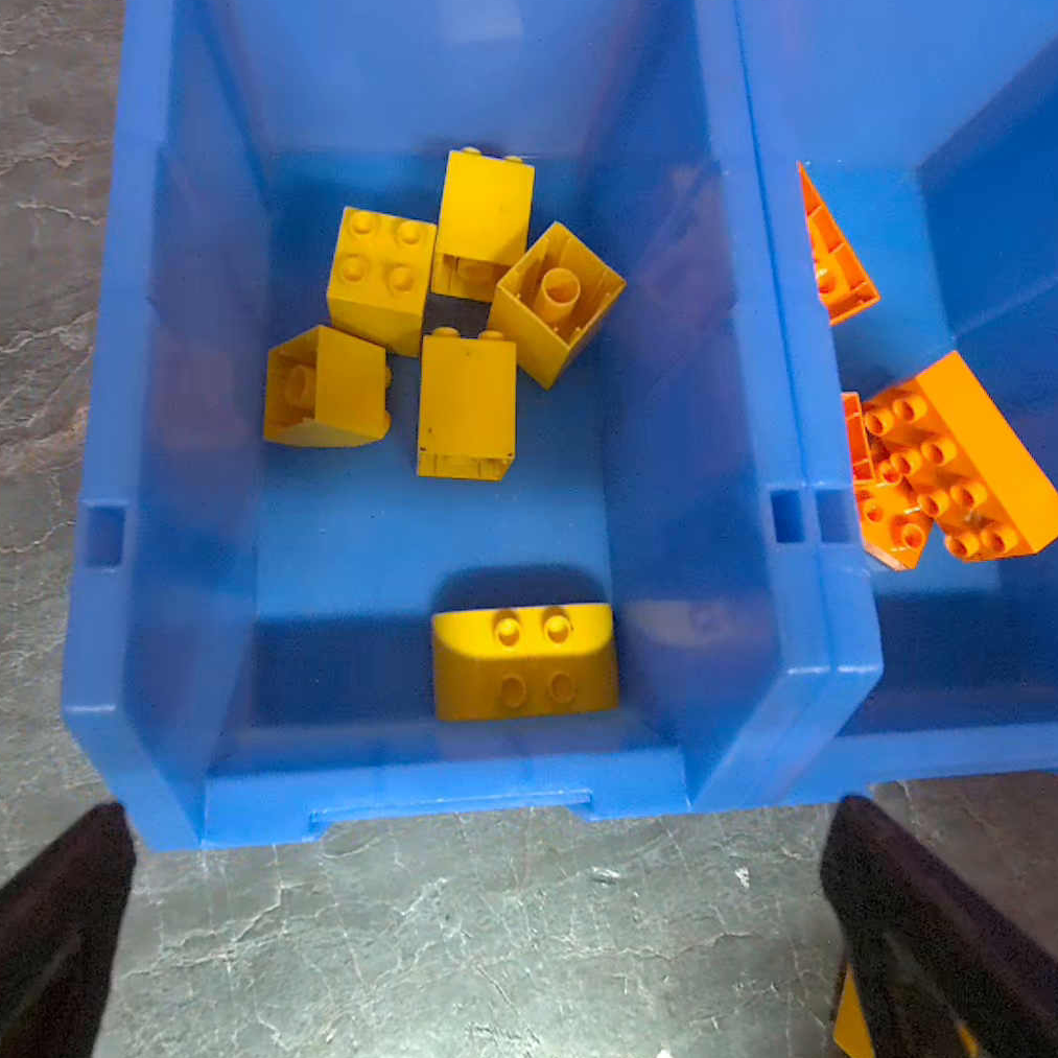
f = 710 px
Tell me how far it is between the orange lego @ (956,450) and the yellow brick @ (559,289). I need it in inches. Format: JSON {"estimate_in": 5.5}
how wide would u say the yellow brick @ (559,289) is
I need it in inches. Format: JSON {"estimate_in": 1.5}
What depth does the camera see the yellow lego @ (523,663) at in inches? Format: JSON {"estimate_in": 8.9}
